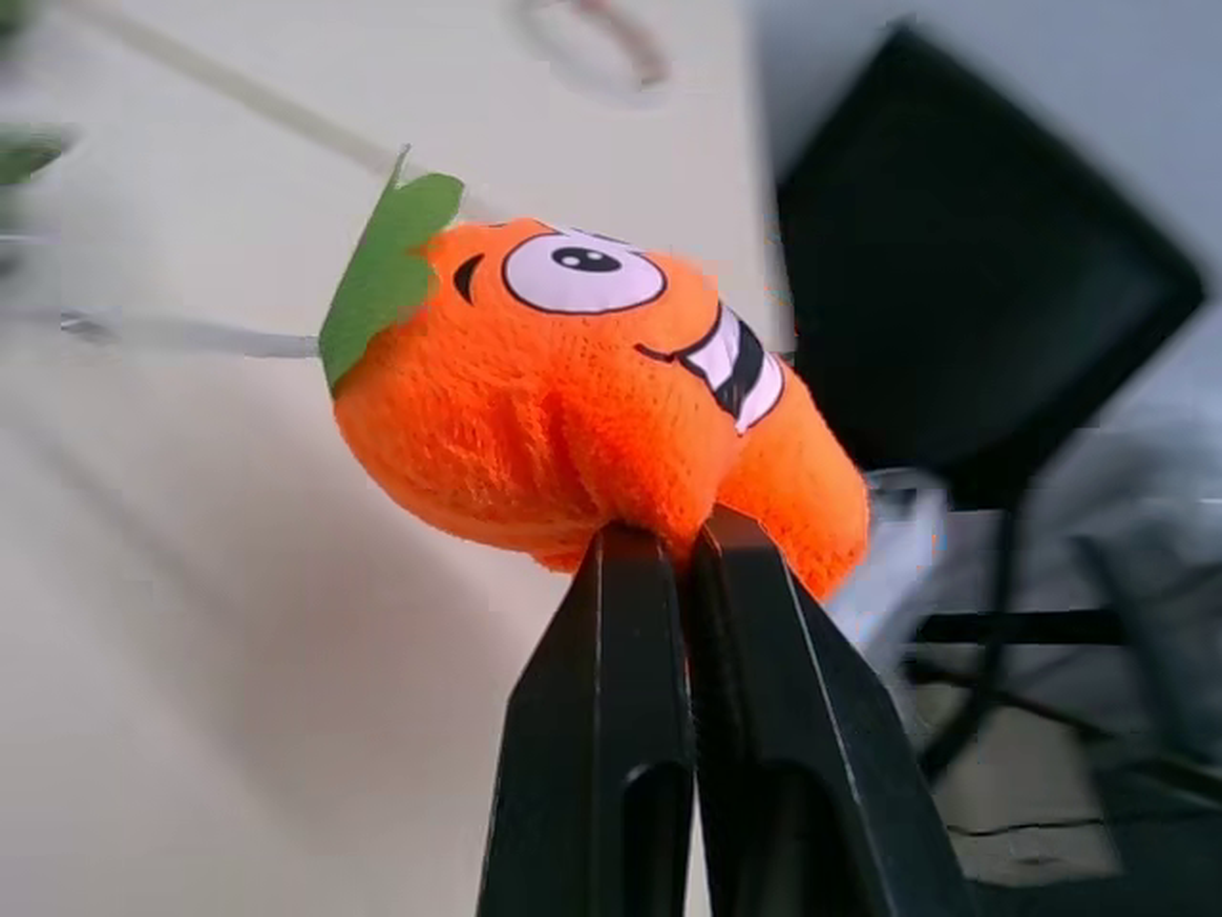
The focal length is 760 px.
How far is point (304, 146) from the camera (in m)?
0.272
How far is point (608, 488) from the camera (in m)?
0.090
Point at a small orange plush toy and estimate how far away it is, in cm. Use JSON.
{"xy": [545, 383], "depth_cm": 9.7}
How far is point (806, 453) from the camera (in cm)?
11.8
